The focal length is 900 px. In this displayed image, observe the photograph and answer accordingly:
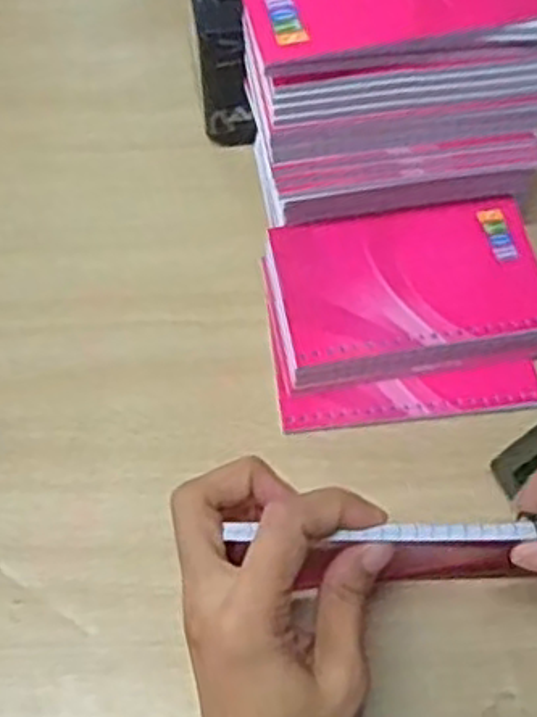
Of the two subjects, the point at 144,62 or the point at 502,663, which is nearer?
the point at 502,663

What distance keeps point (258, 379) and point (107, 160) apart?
0.175m

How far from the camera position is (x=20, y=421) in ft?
1.489

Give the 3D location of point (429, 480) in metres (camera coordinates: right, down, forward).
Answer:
(0.077, 0.058, 0.437)

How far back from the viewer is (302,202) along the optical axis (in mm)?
448

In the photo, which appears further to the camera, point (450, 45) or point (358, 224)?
point (358, 224)

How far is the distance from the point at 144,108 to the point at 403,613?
32.8cm

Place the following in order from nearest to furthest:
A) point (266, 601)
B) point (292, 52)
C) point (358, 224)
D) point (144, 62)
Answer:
point (266, 601) → point (292, 52) → point (358, 224) → point (144, 62)

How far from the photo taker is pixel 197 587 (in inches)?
13.46

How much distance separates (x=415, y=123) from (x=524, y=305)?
4.18 inches

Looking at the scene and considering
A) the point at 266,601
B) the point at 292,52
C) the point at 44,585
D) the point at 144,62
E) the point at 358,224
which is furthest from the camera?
the point at 144,62

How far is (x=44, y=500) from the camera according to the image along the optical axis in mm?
437

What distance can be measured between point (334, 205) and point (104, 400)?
15.3cm

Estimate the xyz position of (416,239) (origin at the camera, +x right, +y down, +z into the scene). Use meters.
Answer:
(0.076, -0.062, 0.460)

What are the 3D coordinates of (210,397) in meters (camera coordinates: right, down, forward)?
(-0.029, 0.019, 0.457)

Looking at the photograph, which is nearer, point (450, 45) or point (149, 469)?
point (450, 45)

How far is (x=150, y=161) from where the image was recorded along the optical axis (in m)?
0.529

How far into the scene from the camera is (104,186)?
0.523m

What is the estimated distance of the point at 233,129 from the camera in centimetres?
50.9

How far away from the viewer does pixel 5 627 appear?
16.04 inches

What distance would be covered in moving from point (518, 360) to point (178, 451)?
0.179 metres

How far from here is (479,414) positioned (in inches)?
17.71

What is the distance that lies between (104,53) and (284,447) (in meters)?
0.290
